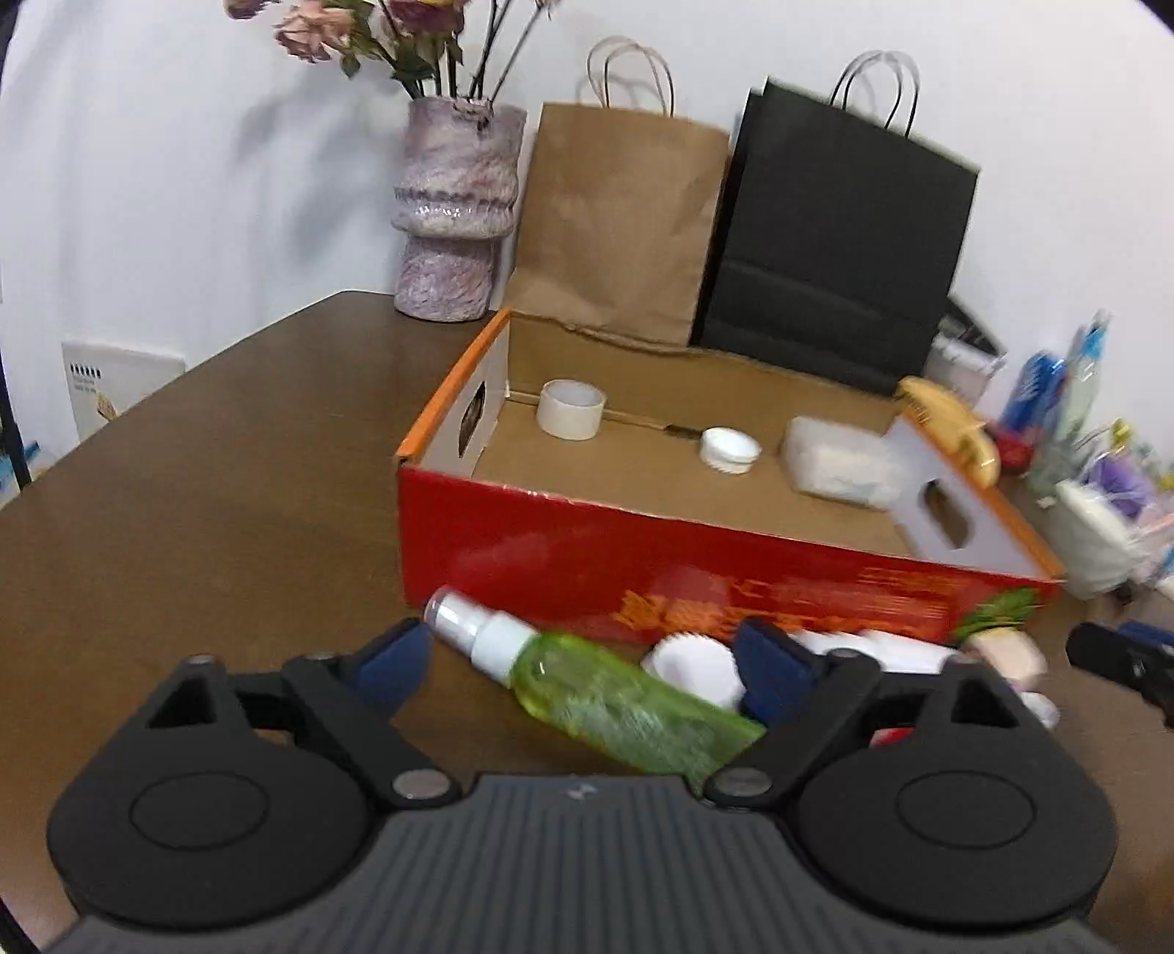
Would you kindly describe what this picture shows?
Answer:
A black gripper faces a brown table holding a green bottle, an open red box with a few white items inside, two shopping bags and a vase of flowers.
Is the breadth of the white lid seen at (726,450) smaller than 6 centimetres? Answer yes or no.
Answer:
yes
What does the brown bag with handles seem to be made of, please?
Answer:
Paper
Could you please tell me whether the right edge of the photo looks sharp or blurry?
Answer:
Rather blurry
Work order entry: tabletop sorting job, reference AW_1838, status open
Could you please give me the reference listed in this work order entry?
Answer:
AW_1838
